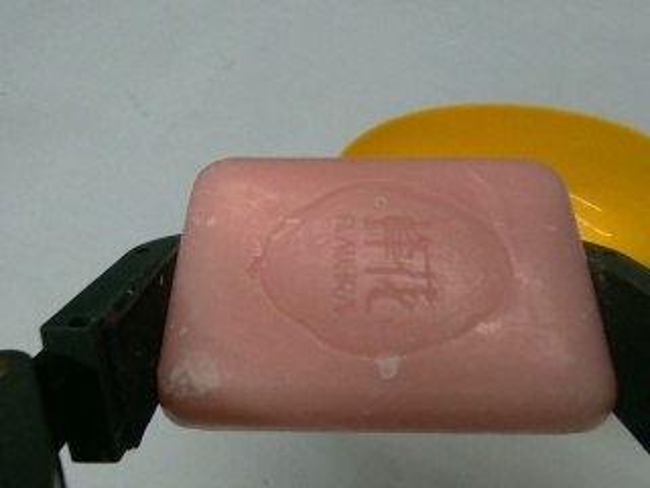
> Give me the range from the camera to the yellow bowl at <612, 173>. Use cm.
16.5cm
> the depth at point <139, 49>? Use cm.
37.2cm
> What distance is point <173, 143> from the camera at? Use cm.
29.4cm
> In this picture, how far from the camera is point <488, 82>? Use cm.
26.5cm
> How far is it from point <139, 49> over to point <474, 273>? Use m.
0.387m
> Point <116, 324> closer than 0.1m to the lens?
Yep
